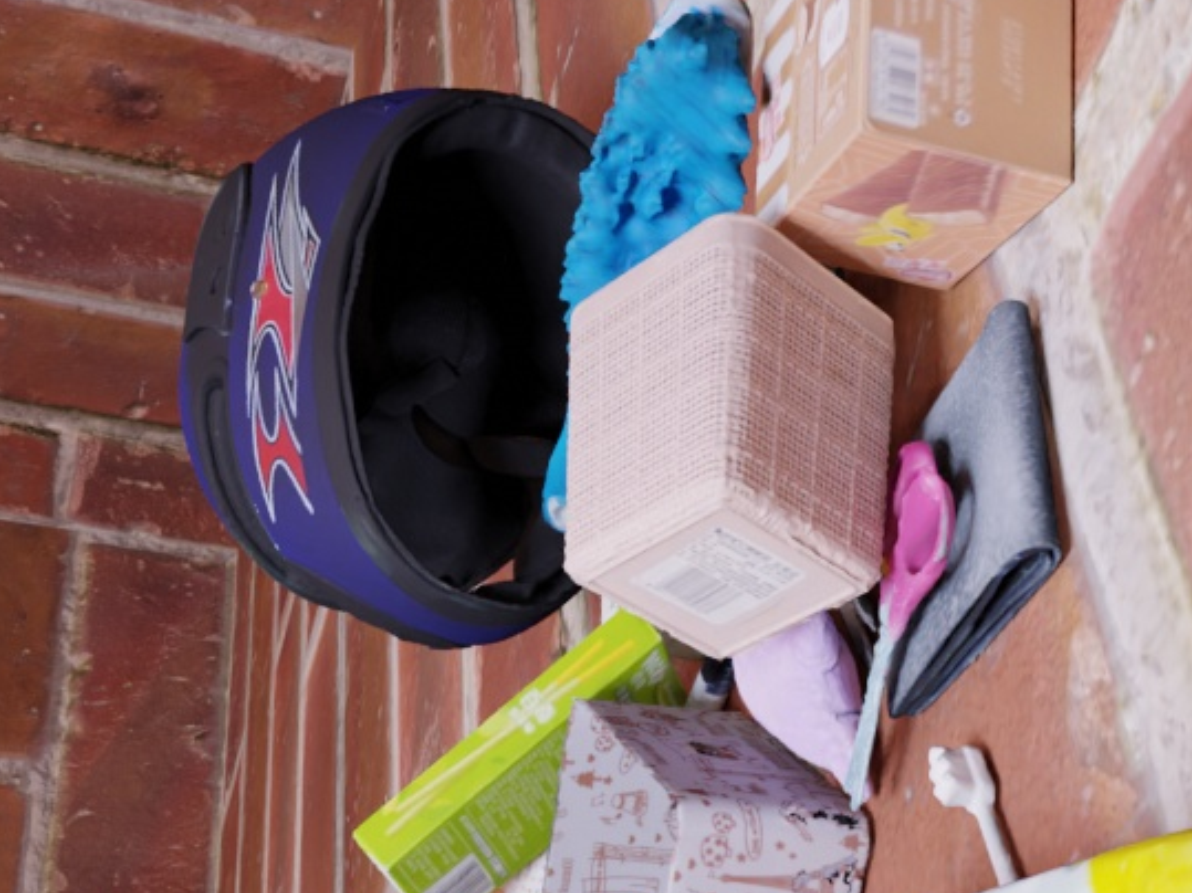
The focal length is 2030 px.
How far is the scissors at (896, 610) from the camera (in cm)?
69.7
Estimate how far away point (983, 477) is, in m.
0.68
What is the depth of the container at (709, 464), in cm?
68.6
